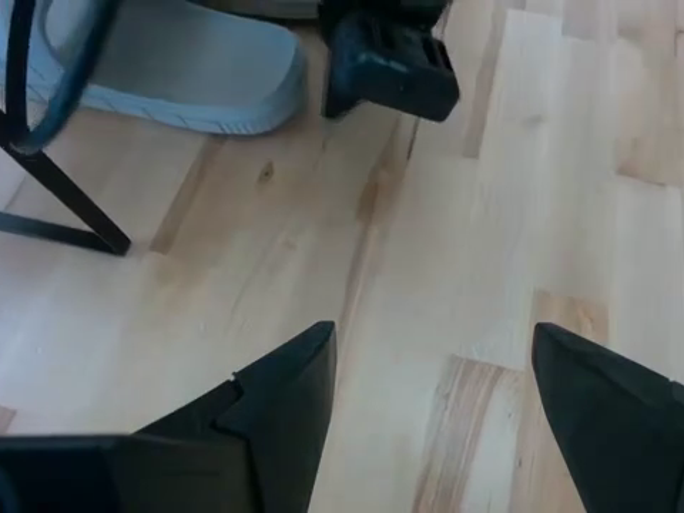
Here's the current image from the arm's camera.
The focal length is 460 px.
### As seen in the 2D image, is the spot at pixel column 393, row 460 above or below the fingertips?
In the 2D image, the spot at pixel column 393, row 460 is below the fingertips.

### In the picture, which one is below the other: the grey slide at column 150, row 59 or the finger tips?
In the picture, the finger tips are below the grey slide at column 150, row 59.

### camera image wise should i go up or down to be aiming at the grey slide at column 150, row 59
Up from the camera's view.

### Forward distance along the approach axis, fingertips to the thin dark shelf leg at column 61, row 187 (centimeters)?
Looks like 11 centimetres.

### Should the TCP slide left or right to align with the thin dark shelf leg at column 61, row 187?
Left, that's it.

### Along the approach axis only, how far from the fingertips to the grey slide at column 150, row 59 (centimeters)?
Approximately 22 centimetres.

